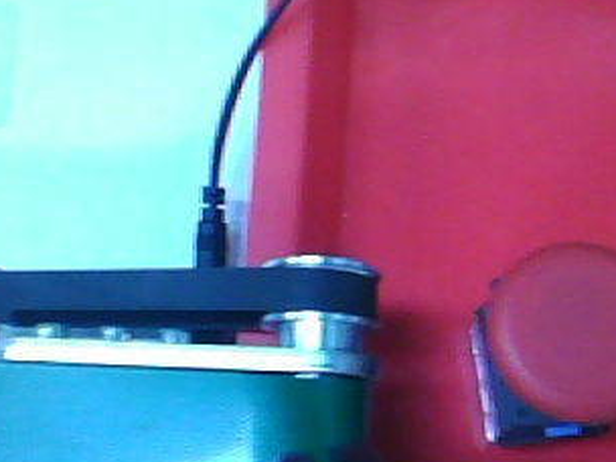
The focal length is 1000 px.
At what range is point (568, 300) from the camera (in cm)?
20.5

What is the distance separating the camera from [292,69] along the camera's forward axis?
0.273 m

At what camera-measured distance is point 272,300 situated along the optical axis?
0.218 meters

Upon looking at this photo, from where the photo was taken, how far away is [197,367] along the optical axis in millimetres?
214

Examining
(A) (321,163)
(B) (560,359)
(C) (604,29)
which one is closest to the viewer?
(B) (560,359)

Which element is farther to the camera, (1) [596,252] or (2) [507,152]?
(2) [507,152]

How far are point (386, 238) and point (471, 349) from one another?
40 mm

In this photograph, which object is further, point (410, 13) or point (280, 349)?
point (410, 13)

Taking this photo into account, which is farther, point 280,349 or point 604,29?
point 604,29

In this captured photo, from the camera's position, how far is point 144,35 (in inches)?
12.41

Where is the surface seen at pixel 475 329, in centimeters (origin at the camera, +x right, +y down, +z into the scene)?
(4.6, 2.7, 27.1)

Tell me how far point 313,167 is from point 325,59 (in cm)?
3.3

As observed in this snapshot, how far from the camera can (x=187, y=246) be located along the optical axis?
294mm

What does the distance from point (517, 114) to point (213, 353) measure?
13.2 cm

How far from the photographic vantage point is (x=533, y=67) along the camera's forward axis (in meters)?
0.301

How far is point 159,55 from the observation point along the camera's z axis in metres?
0.313

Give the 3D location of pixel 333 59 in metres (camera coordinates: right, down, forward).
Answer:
(0.007, -0.049, 0.288)

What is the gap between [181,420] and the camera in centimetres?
21.0

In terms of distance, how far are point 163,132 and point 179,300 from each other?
0.094 metres

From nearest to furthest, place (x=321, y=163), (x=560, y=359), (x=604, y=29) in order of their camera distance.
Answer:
(x=560, y=359) → (x=321, y=163) → (x=604, y=29)

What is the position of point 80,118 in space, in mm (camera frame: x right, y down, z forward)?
(-70, -34, 309)

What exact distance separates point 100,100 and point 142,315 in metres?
0.105

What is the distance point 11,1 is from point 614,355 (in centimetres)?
22.0
